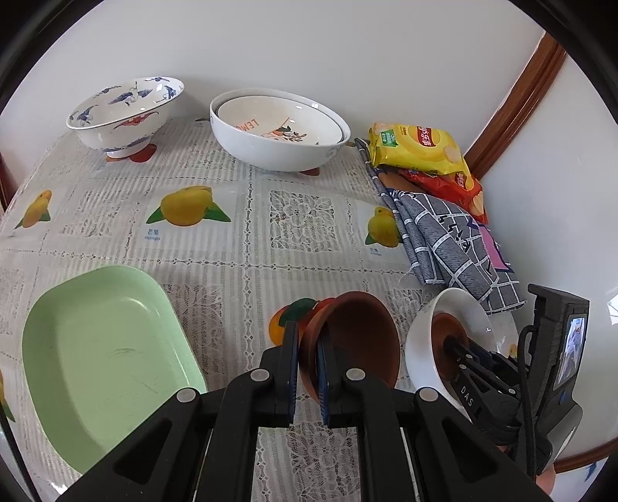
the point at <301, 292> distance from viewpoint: 22.0 cm.
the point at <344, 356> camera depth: 9.1 cm.
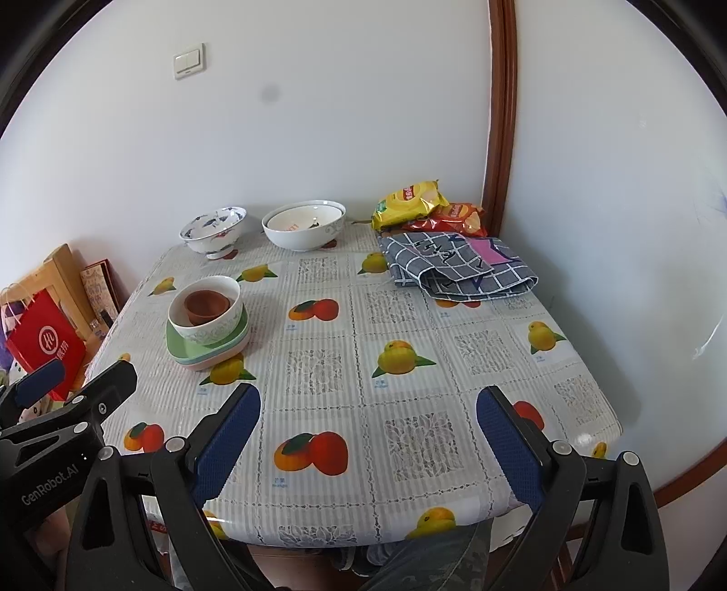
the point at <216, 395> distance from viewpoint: 32.7 cm.
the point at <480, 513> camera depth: 22.2 cm.
